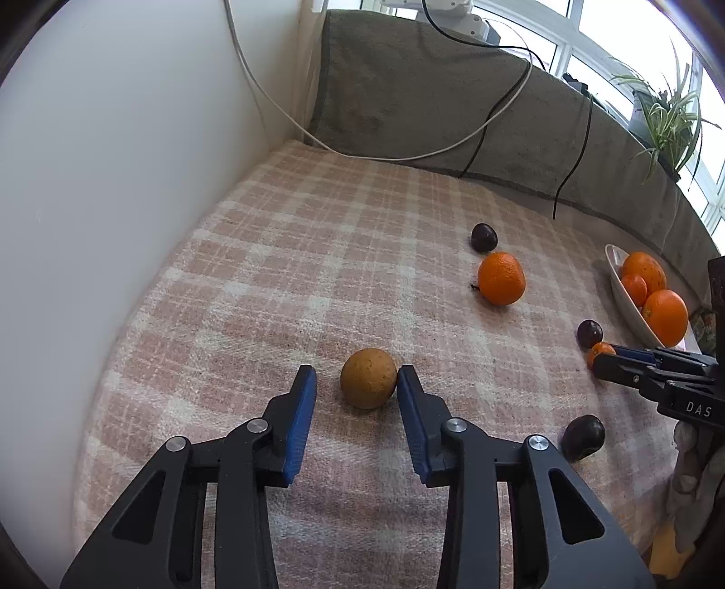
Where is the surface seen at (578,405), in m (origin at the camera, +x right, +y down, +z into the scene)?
(0.147, 0.069, 0.132)

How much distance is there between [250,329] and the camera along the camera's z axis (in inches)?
5.43

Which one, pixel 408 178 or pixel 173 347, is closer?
pixel 173 347

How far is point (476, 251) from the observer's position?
220mm

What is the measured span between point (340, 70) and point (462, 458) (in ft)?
1.234

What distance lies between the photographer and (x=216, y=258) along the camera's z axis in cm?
16.8

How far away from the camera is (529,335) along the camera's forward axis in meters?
0.168

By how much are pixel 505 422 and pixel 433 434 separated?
3.11 inches

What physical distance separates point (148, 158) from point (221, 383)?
134mm

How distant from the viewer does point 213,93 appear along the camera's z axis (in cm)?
14.2

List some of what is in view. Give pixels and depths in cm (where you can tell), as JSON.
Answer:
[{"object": "potted plant", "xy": [666, 113]}, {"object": "brown fruit", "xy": [367, 378], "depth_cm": 11.2}]

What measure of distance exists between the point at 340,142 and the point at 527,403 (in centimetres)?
35.4

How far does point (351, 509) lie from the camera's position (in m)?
0.089

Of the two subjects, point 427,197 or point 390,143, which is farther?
point 390,143

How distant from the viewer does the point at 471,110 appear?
0.263 meters

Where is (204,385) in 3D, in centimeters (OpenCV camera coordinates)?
(-7.3, 4.0, 11.4)

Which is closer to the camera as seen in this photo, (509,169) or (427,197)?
(427,197)

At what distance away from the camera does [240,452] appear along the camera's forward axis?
6.3 centimetres
